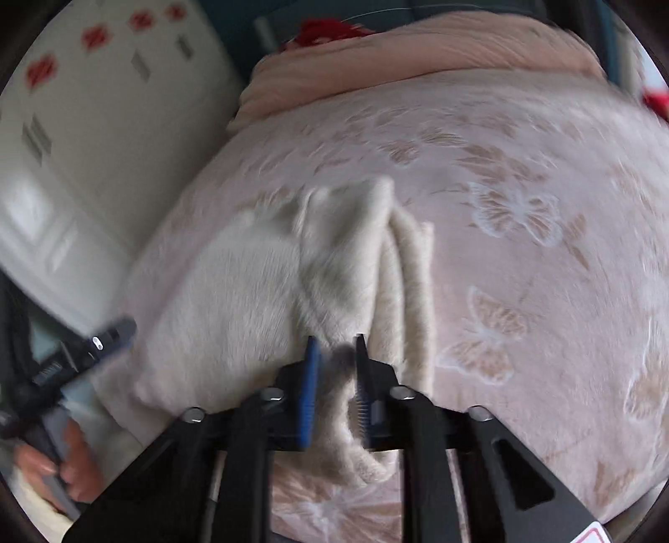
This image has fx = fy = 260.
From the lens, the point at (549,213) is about 23.8 cm away.
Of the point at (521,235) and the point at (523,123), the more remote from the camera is the point at (523,123).
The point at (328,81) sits 71.3 cm from the camera.
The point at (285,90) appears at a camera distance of 75.5 cm.
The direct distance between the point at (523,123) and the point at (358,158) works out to 37.4 cm.
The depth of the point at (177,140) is 116.3 cm.
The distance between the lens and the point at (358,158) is 43.4 cm.
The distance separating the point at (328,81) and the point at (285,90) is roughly 17.0 cm.
